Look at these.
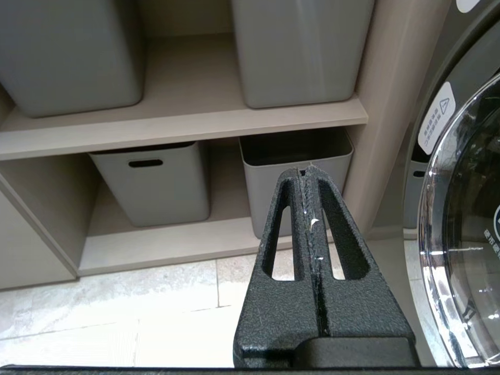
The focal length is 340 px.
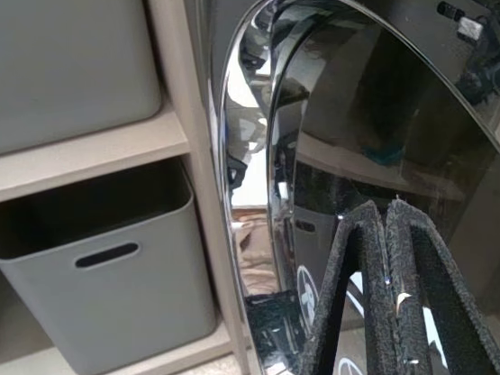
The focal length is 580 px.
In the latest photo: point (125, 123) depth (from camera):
0.73 meters
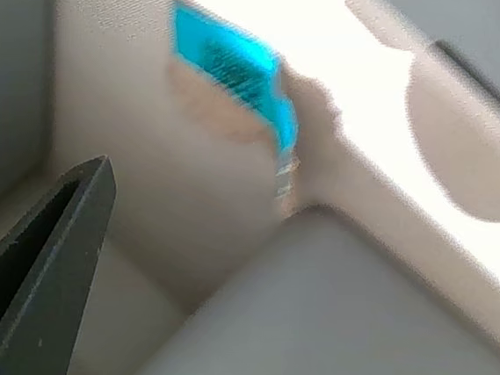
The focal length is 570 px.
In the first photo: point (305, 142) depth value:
0.94 meters
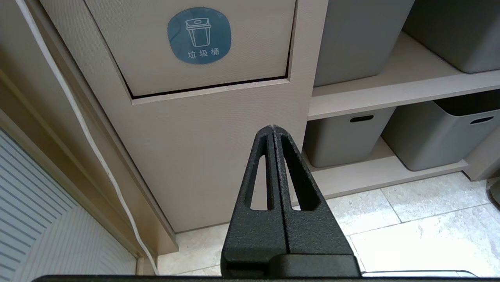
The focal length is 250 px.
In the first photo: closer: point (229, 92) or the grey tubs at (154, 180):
point (229, 92)
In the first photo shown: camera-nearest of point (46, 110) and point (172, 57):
point (46, 110)
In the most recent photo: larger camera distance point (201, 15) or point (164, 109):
point (164, 109)
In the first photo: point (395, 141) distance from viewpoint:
0.62 meters
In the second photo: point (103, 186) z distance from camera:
0.97 meters
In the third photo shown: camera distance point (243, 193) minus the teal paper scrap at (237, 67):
0.07 meters
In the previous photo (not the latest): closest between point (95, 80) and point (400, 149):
point (400, 149)
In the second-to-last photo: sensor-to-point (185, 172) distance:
0.42 meters
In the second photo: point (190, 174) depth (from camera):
0.77 meters
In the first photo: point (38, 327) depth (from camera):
0.86 meters
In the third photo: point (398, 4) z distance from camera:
0.41 meters
